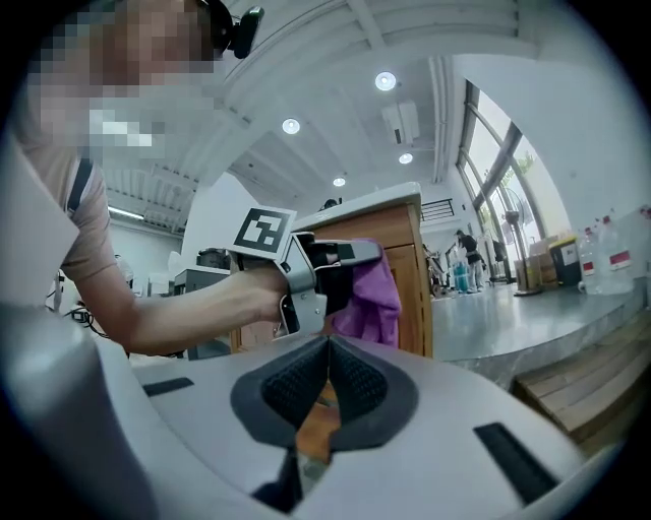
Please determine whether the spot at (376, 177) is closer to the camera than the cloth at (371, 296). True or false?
false

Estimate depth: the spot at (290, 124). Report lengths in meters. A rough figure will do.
3.46 meters

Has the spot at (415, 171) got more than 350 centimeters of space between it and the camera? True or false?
true

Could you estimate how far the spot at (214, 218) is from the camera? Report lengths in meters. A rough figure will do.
2.88 meters

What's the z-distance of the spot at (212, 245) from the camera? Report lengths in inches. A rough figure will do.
109 inches

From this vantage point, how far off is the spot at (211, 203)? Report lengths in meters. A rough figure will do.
2.81 meters

